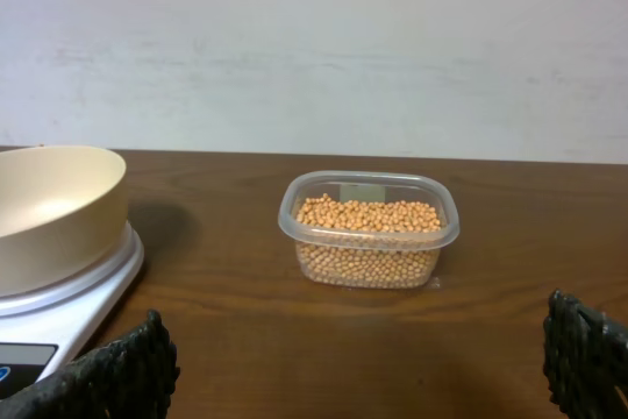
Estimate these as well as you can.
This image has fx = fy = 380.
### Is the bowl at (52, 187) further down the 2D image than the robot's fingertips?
no

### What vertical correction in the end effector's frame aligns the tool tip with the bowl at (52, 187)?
down 2.5 in

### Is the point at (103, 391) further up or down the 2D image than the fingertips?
down

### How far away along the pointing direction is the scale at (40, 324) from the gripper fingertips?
5.7 in

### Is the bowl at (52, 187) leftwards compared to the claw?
yes

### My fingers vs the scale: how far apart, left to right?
left 9.1 in

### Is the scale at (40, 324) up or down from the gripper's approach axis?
down

